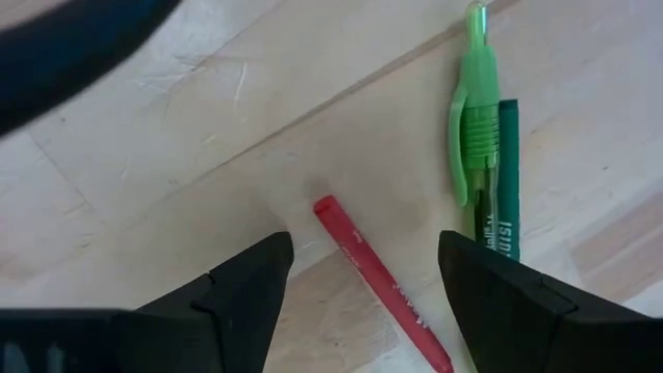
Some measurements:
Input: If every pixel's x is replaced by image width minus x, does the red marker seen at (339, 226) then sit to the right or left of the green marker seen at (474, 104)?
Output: right
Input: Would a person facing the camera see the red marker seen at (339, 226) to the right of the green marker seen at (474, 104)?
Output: yes
